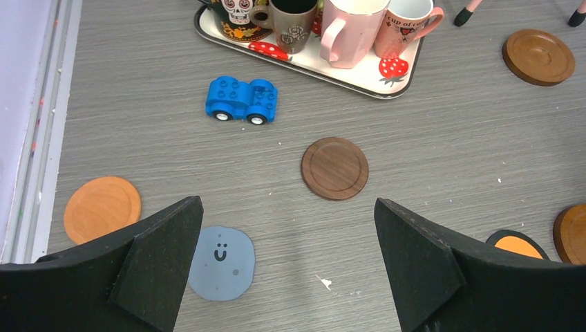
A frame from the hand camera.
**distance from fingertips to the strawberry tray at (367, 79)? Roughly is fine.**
36cm

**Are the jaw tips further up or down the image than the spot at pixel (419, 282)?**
up

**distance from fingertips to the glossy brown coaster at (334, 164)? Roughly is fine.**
26cm

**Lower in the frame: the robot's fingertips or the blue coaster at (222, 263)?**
the blue coaster at (222, 263)

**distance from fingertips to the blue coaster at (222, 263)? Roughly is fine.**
24cm

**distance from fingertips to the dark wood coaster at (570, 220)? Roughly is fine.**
43cm

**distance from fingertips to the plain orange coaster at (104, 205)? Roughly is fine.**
32cm

